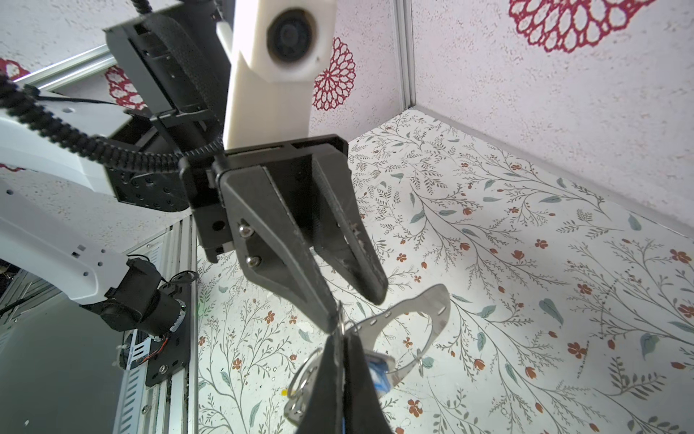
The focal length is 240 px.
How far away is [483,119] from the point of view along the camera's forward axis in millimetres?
595

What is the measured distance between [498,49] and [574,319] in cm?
47.0

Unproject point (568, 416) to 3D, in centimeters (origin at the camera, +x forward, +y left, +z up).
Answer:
(25.4, -23.5, -20.2)

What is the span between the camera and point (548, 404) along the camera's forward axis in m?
0.264

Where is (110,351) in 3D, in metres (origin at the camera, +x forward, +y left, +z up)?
(0.467, 0.452, -0.253)

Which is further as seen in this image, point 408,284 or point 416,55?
point 416,55

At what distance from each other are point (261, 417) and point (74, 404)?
0.364 meters

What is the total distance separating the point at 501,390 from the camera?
281mm

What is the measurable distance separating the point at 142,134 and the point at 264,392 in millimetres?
341

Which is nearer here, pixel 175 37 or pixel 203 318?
pixel 175 37

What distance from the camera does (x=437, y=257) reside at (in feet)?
1.345

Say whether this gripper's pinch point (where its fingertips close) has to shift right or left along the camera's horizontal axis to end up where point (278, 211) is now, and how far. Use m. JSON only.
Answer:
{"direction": "left", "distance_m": 0.029}

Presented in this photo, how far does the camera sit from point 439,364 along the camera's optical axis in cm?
31.4

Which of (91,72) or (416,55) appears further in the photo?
(416,55)

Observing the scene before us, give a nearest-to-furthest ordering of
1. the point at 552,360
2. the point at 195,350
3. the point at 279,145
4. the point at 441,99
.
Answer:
the point at 279,145 < the point at 552,360 < the point at 195,350 < the point at 441,99

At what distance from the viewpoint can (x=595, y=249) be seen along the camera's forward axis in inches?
13.82

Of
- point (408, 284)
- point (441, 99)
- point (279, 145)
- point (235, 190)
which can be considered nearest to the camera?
point (235, 190)

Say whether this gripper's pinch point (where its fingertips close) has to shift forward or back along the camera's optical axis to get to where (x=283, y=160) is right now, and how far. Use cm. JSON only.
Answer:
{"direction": "forward", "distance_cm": 3.3}

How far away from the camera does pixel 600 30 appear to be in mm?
349

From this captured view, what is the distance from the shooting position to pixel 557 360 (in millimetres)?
285

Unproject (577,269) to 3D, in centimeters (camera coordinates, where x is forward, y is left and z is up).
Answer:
(34.0, -32.6, -7.7)

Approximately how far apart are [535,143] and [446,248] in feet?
1.023

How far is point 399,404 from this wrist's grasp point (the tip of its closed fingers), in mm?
275

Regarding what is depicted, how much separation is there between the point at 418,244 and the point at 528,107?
350mm

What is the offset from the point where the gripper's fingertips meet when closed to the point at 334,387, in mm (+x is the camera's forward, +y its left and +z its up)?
(-27, 2, 5)

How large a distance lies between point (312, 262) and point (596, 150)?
1.855ft

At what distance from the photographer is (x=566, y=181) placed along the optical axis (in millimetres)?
437
